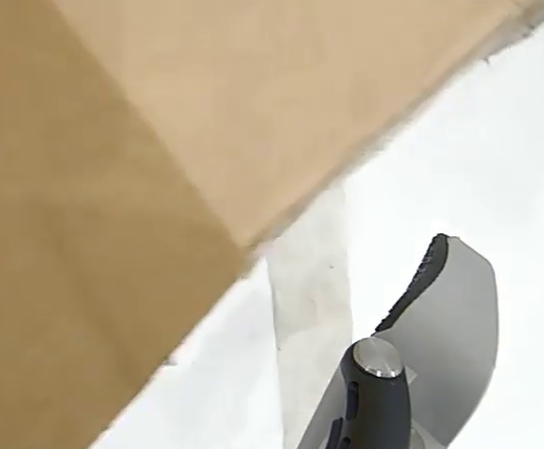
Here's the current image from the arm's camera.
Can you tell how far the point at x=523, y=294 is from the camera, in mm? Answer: 338 millimeters from the camera.
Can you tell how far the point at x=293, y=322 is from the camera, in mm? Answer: 273 millimeters from the camera.
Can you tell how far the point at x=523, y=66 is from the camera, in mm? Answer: 344 millimeters from the camera.
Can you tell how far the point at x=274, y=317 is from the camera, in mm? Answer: 268 millimeters from the camera.
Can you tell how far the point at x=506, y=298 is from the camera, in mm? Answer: 333 millimeters from the camera.
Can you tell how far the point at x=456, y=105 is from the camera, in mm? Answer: 323 millimeters from the camera.
